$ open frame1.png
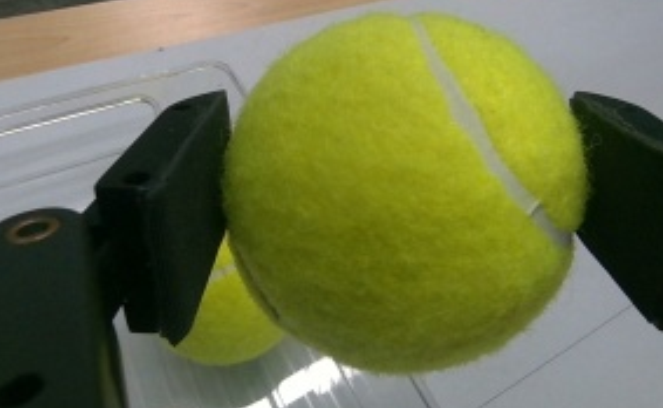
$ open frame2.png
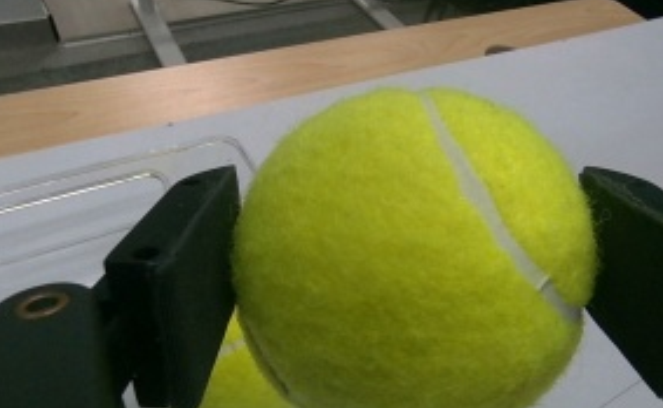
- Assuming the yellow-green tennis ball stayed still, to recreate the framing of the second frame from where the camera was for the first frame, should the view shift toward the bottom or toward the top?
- toward the top
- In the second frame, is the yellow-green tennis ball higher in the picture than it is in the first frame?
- no
